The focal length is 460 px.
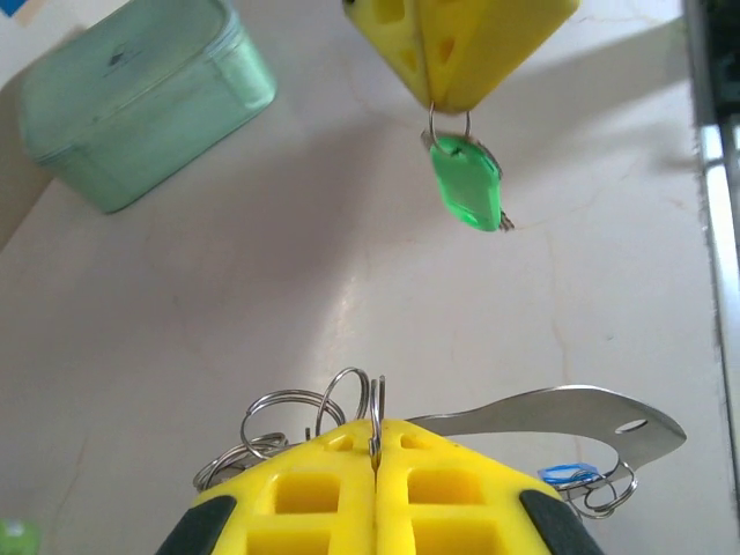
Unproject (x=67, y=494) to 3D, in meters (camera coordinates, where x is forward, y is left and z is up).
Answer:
(0.333, 0.224, -0.161)

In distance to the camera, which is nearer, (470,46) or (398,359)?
(470,46)

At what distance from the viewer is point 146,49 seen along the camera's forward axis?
48.2 centimetres

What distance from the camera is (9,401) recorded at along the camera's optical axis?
1.325 ft

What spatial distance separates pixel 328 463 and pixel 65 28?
0.799 m

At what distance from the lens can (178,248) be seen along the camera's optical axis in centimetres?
43.5

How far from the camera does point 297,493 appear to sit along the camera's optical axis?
7.3 centimetres

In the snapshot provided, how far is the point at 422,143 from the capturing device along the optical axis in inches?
15.71

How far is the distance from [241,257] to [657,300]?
315 mm

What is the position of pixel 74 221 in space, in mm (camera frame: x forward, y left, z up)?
(520, 342, 64)

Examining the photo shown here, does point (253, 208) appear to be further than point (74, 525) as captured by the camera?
Yes

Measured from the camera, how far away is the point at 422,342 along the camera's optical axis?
30.3 cm

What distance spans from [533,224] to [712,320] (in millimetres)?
120

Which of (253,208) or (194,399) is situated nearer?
(194,399)

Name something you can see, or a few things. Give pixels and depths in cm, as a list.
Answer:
- green key (466, 185): 13.7 cm

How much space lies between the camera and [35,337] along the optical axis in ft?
1.436

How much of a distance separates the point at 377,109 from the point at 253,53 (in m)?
0.153

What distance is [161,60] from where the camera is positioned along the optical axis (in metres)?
0.456
